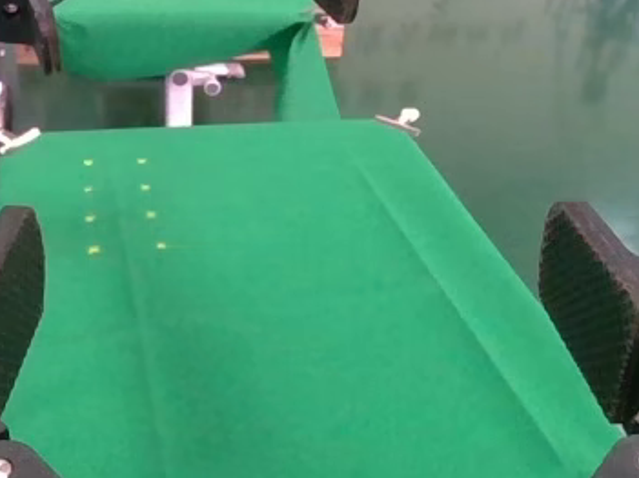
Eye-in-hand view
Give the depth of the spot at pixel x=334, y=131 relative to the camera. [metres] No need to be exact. 1.1
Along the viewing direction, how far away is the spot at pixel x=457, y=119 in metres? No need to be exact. 2.4
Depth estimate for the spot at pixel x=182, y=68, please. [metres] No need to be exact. 1.4
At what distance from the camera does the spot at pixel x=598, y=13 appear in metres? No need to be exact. 3.1
